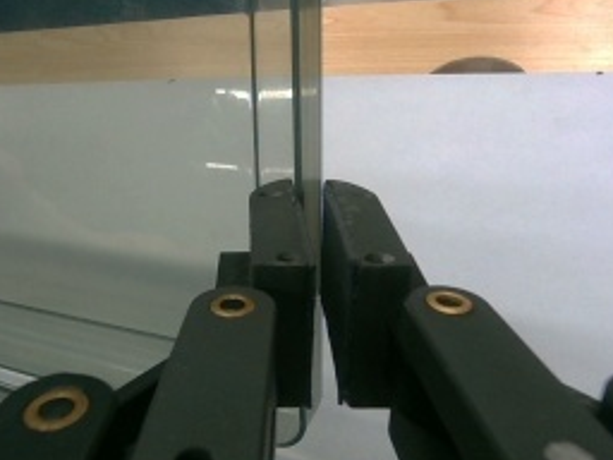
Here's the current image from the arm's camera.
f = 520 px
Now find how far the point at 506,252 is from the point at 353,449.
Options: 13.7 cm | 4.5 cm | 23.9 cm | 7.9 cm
7.9 cm

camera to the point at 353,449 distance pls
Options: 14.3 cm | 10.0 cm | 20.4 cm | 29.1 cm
14.3 cm

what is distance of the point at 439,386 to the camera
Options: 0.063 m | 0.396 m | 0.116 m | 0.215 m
0.063 m

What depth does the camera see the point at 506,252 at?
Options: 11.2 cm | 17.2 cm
17.2 cm

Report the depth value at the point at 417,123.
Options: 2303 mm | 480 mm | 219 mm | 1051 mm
219 mm

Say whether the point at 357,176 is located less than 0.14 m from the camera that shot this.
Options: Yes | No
No

